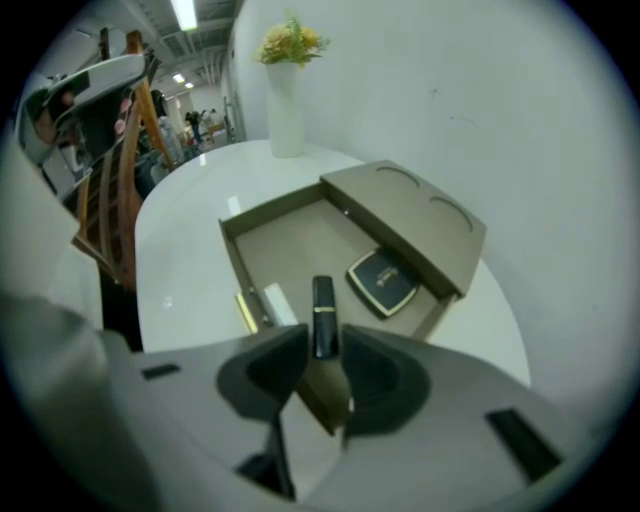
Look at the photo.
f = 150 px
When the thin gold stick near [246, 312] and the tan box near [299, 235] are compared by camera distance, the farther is the tan box.
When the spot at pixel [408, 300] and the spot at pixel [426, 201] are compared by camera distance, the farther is the spot at pixel [426, 201].
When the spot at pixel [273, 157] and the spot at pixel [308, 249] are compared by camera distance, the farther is the spot at pixel [273, 157].
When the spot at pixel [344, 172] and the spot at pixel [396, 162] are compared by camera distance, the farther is the spot at pixel [396, 162].
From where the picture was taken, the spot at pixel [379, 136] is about 0.328 metres away.
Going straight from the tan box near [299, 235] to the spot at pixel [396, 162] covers 0.323 metres.
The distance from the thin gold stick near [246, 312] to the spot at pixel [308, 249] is 0.103 metres.
